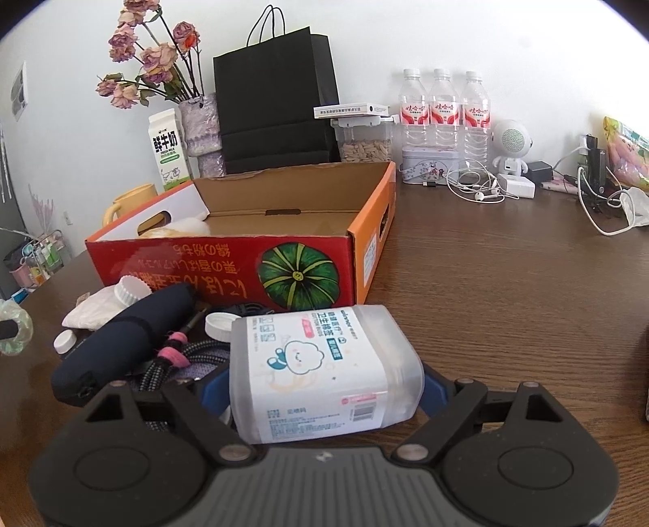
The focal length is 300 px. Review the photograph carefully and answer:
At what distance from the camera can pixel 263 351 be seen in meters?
0.111

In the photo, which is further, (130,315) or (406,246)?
(406,246)

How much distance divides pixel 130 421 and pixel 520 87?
73.9cm

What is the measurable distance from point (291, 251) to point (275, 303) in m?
0.051

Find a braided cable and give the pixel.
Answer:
(175,361)

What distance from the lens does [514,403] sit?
70 mm

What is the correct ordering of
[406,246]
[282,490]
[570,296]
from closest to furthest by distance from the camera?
[282,490], [570,296], [406,246]

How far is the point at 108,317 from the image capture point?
8.97 inches

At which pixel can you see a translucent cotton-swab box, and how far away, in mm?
[316,373], 104 mm

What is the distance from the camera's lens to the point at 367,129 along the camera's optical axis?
49.4cm

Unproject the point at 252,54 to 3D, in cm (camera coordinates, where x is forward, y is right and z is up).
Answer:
(47.2, -15.4, 50.2)

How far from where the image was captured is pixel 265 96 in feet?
1.696

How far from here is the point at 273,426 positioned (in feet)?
0.323

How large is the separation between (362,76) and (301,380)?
0.661 m

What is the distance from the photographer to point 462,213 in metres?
0.372

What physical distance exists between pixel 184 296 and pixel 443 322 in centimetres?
19.7

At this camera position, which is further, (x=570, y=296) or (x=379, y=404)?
(x=570, y=296)

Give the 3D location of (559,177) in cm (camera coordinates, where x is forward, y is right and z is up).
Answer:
(46.8, 50.5, 24.9)

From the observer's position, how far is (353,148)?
0.523 m
